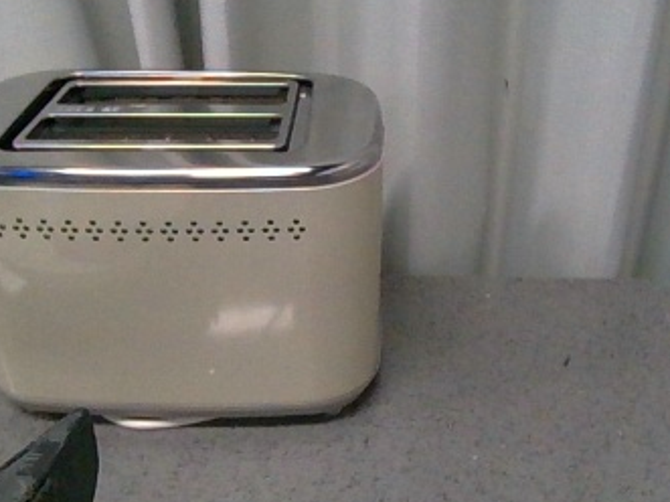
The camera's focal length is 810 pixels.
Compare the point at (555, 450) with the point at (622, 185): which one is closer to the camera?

It's the point at (555, 450).

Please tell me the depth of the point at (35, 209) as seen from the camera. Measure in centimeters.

It's about 42.5 cm away.

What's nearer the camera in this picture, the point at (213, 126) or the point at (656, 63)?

The point at (213, 126), by the look of it.

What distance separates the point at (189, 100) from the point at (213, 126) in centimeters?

Just about 4.9 cm.

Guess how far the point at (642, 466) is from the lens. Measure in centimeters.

About 47.5 cm.

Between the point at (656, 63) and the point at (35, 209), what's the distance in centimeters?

My estimate is 42.9 cm.

